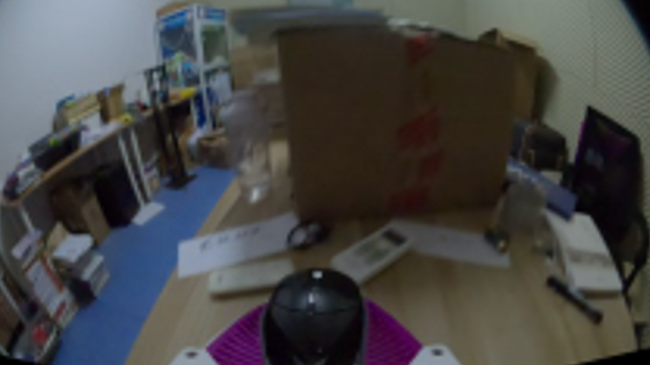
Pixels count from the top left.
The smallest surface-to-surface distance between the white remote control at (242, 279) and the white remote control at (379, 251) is 5.7 cm.
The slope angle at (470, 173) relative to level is 88°.
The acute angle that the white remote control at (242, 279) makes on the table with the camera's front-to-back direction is 76°.
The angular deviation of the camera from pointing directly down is 63°.
